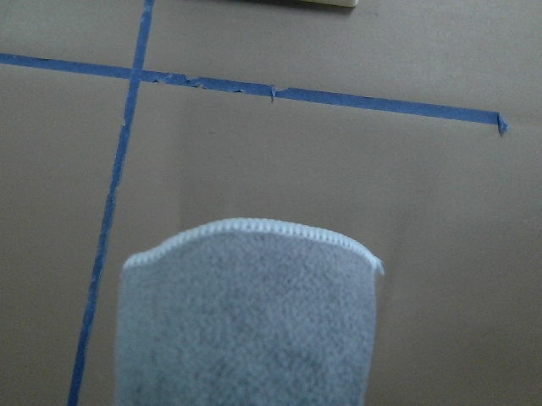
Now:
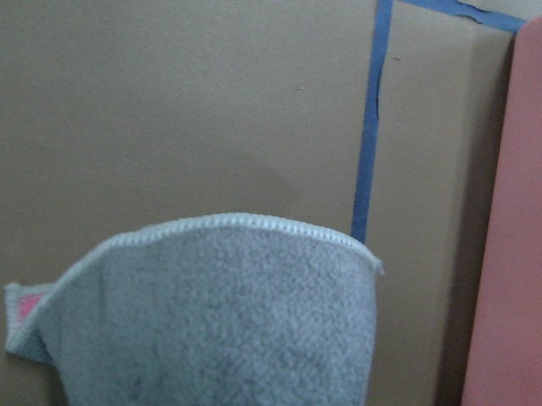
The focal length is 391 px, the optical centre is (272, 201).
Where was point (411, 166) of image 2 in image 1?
out of view
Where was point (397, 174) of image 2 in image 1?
out of view
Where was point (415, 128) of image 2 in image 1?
out of view
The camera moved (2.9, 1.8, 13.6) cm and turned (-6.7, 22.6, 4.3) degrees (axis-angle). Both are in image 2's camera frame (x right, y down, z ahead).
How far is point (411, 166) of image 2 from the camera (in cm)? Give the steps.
Match in image 1: out of view, so can't triangulate
Estimated depth: about 22.8 cm
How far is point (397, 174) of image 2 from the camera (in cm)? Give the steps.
Match in image 1: out of view, so can't triangulate
Estimated depth: about 22.6 cm
